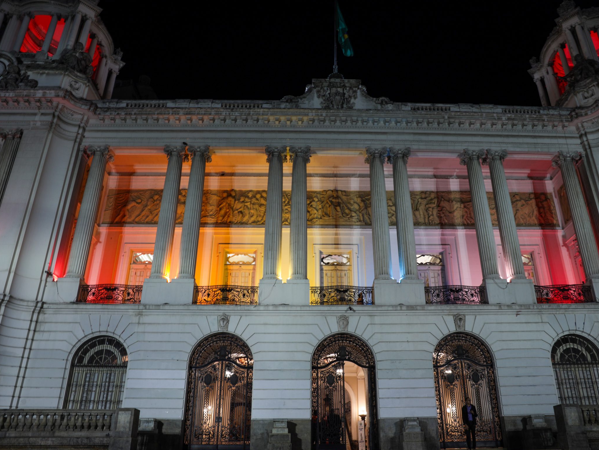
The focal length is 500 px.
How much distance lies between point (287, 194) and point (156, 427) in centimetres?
1093

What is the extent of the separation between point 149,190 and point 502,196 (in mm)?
14798

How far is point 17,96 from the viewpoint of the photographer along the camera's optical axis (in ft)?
62.2

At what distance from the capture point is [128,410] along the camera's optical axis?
1204 cm

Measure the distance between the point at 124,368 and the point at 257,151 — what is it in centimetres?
933

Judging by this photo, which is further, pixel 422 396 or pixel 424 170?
pixel 424 170

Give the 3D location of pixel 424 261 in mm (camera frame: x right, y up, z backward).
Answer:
(5424, -1587, -21286)

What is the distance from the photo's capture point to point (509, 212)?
1825 centimetres

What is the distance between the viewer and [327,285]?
2033cm

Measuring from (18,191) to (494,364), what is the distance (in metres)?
16.9

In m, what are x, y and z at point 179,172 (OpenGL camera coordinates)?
(-4.59, 2.02, -19.29)

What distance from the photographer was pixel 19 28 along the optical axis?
2212cm

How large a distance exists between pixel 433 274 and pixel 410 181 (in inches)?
170

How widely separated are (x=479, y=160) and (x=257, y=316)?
10.8 meters

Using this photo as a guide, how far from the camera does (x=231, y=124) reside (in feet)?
65.3

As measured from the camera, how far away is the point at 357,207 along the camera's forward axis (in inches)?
869

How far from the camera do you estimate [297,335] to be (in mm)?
15788

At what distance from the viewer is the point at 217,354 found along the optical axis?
52.6 ft

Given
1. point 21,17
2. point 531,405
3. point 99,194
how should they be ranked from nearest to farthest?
point 531,405, point 99,194, point 21,17

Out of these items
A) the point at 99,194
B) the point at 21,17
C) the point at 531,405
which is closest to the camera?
the point at 531,405

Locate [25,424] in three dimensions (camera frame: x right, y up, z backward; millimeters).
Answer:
(-6586, -4788, -12234)

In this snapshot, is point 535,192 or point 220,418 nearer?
point 220,418

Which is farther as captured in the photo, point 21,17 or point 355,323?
point 21,17
